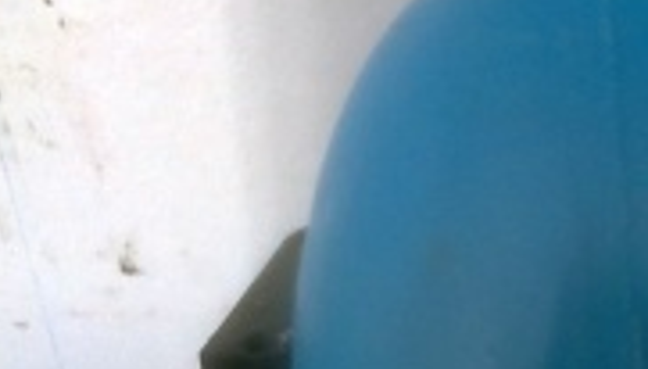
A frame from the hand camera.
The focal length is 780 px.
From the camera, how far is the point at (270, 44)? 27 cm
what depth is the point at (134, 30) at 29 cm
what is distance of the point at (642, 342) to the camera 6 cm
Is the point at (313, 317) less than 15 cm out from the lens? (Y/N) Y
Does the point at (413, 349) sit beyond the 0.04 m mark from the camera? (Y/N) Y
